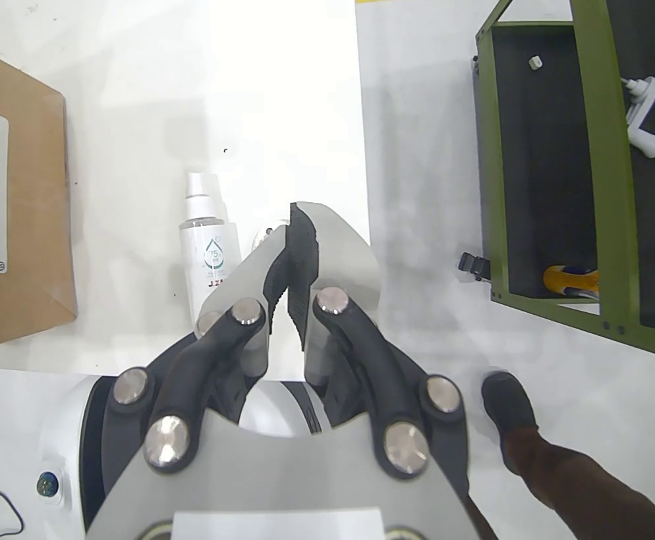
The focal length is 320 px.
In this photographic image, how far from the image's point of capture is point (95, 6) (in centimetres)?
26.6

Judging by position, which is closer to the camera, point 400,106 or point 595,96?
point 595,96

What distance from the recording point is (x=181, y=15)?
267 mm

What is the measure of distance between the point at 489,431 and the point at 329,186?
0.911 meters

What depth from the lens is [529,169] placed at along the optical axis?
0.777m

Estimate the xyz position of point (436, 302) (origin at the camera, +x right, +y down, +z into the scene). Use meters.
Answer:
(0.286, 0.090, 0.906)

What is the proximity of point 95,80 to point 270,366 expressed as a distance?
0.334 m

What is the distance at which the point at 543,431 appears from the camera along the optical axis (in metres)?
0.907

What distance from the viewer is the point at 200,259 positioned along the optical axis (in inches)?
9.81

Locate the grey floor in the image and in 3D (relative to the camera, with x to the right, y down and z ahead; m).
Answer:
[426,154], at (0.272, -0.322, 0.889)

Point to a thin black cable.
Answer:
(11, 512)

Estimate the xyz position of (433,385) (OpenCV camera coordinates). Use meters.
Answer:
(0.023, 0.026, 0.078)

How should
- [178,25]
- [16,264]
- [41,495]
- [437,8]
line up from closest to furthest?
[16,264] → [178,25] → [41,495] → [437,8]

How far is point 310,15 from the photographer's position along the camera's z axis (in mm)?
266

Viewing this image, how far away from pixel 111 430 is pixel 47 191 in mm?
308

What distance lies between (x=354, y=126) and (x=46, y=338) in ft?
1.208

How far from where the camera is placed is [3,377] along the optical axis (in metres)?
0.936

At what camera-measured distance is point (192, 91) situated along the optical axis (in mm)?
273

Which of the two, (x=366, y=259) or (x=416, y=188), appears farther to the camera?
(x=416, y=188)
